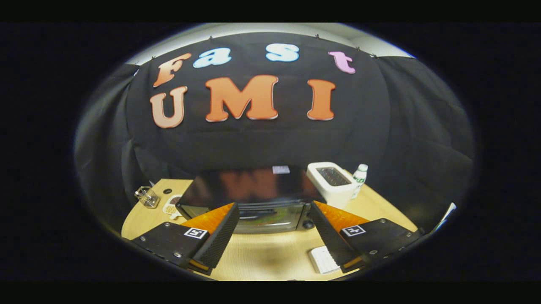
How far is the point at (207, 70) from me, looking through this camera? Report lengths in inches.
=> roughly 20.4in
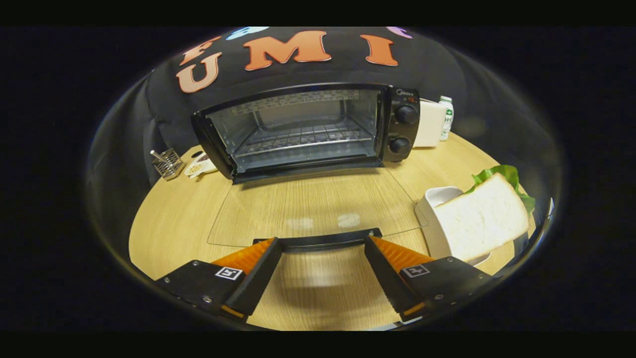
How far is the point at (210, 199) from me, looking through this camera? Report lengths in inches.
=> roughly 11.2in
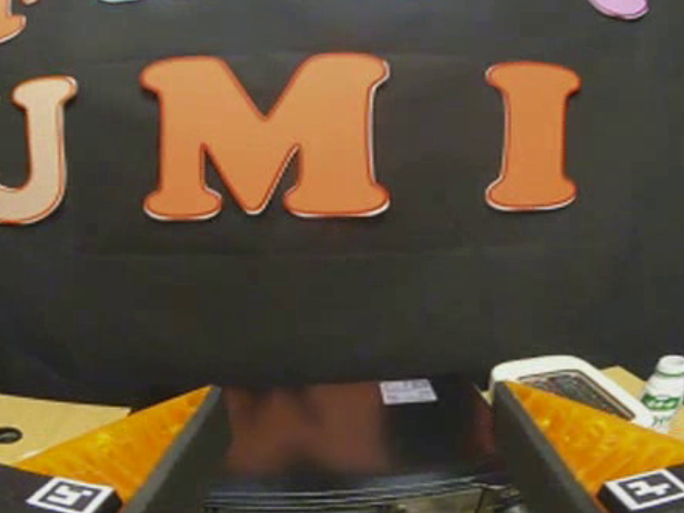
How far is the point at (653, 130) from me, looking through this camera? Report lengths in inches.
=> roughly 29.7in
